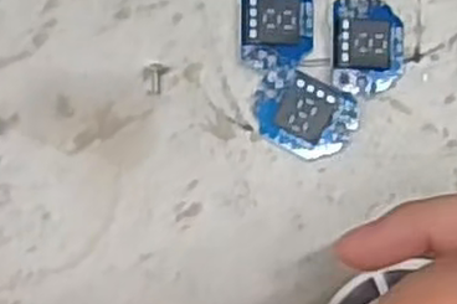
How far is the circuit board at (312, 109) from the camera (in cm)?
24.8
